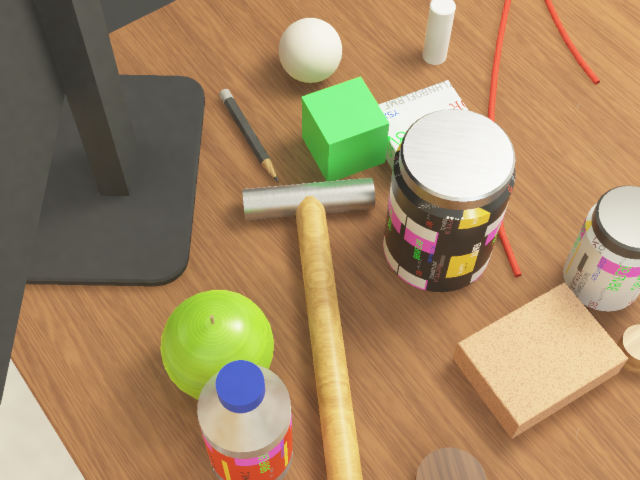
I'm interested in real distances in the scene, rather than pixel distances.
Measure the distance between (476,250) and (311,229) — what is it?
0.137 meters

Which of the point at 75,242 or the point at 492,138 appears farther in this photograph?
the point at 75,242

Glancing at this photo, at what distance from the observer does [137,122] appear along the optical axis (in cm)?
82.3

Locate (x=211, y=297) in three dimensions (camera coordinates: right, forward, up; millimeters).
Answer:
(-78, 663, -42)

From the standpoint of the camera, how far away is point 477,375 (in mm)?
686

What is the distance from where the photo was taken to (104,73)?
2.240 ft

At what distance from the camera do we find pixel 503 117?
2.768ft

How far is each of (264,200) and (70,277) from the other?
0.169 metres

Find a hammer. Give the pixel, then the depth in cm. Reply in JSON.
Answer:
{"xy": [322, 301], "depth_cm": 71.4}

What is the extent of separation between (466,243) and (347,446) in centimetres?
17.1

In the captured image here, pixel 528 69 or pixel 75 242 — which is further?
pixel 528 69

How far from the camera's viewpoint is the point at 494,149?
65.6 centimetres

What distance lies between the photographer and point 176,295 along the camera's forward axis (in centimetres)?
74.4

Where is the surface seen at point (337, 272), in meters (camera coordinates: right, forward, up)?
(0.014, 0.757, -0.027)

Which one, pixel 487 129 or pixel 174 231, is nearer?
pixel 487 129

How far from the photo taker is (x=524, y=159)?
0.819 m

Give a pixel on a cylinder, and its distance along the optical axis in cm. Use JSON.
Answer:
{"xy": [438, 31], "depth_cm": 83.7}

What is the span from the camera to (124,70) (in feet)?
2.849

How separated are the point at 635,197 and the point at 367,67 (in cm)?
30.1
